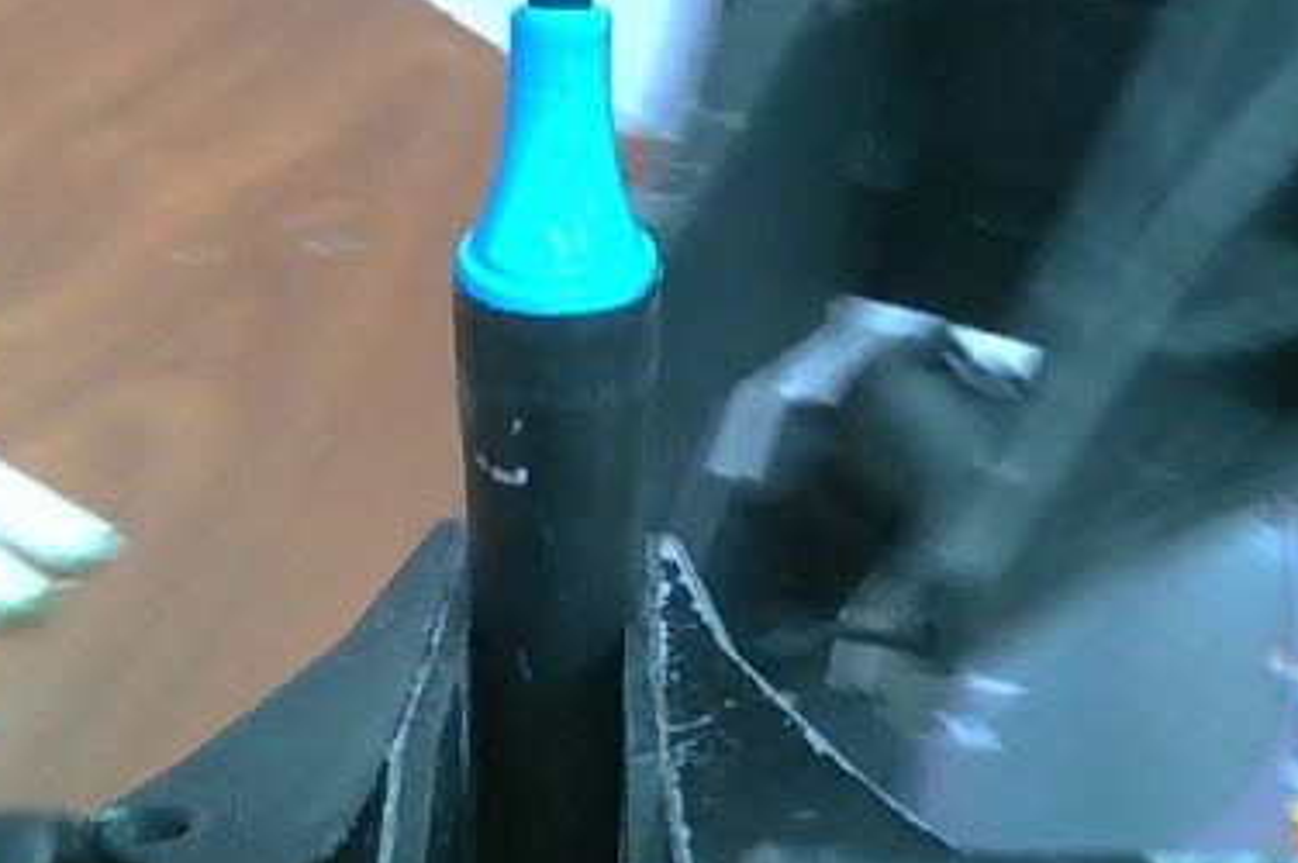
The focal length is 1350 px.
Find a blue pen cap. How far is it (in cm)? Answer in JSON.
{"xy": [557, 246], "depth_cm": 10.0}
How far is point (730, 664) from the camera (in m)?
0.108
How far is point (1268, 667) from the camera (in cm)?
76.6
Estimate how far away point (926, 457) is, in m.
0.495
